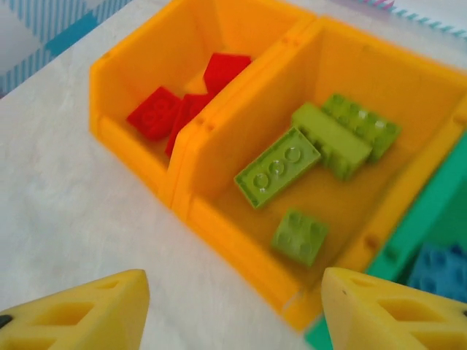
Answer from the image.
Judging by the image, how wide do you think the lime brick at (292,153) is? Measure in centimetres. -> 3.2 centimetres
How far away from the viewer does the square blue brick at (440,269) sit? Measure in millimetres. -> 154 millimetres
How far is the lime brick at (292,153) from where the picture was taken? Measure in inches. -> 8.9 inches
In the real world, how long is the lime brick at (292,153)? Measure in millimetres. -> 66 millimetres
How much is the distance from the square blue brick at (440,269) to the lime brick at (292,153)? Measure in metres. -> 0.119 metres
